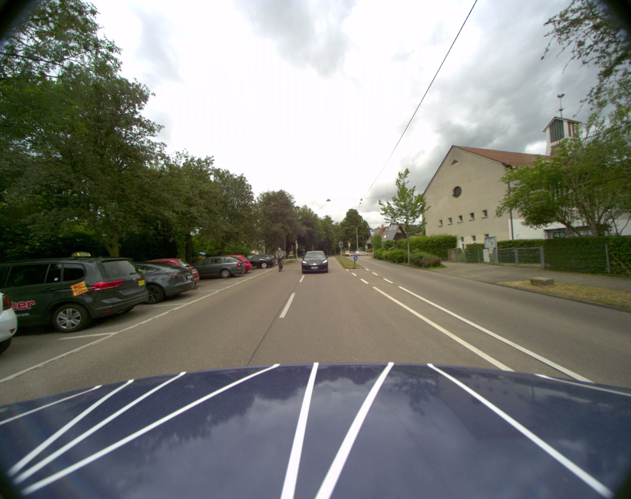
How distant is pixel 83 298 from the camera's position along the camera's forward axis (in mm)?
4827

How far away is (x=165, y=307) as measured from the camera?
7.41 m

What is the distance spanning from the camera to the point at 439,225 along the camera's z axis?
33.0 meters

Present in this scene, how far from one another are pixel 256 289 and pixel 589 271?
46.0 feet

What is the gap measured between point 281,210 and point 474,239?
25.4 meters

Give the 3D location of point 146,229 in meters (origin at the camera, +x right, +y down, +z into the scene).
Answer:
(-15.69, -2.05, 20.46)

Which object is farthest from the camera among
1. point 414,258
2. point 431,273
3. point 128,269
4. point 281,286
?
point 414,258

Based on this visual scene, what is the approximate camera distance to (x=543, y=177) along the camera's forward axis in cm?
975

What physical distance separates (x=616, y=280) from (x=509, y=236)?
18962 millimetres

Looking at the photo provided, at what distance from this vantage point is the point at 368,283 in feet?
35.2

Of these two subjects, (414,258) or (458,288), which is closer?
(458,288)

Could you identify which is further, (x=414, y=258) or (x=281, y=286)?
(x=414, y=258)

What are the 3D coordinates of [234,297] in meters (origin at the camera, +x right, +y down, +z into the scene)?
(-3.19, 1.75, 8.55)

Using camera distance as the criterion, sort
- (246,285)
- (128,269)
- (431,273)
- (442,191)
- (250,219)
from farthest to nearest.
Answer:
(442,191), (250,219), (431,273), (246,285), (128,269)

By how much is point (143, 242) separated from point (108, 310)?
17.2m

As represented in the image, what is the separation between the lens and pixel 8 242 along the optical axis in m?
11.7

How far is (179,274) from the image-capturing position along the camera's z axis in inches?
314

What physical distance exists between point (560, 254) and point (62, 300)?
1738 cm

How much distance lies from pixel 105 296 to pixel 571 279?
15.6 metres

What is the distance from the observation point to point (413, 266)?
1884cm

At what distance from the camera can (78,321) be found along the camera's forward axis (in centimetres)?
480

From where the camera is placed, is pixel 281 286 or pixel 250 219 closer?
pixel 281 286

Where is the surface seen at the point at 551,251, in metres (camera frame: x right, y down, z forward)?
(11.13, -0.04, 10.48)
